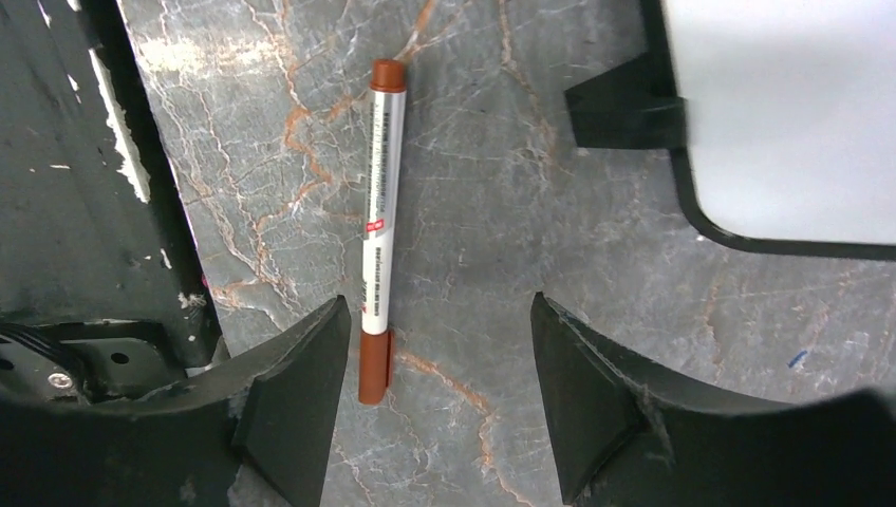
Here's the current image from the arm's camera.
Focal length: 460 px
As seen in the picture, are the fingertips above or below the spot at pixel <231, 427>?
above
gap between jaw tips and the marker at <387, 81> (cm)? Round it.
7
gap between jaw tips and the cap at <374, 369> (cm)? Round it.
6
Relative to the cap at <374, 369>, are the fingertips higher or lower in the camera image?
higher
